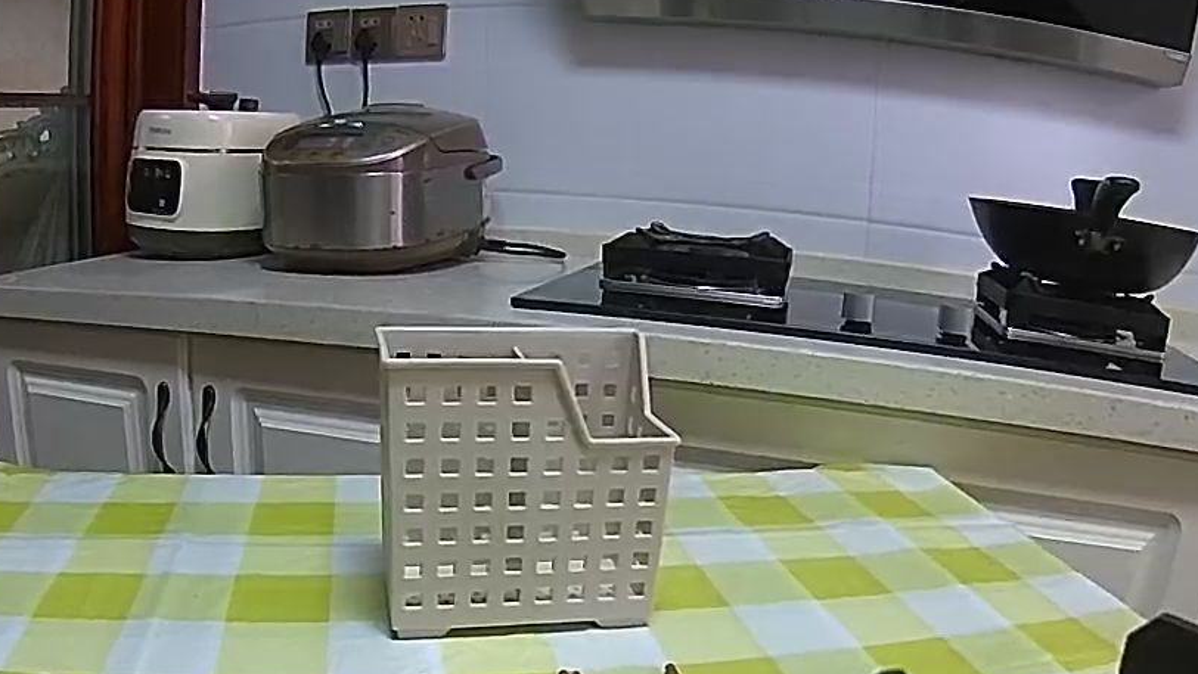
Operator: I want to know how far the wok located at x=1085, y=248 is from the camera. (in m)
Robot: About 0.790 m.
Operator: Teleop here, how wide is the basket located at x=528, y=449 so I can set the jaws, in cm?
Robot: That'd be about 14.4 cm.
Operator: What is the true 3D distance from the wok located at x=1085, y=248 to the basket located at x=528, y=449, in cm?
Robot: Roughly 74.0 cm.
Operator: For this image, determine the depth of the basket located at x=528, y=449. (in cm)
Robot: 43.7 cm.
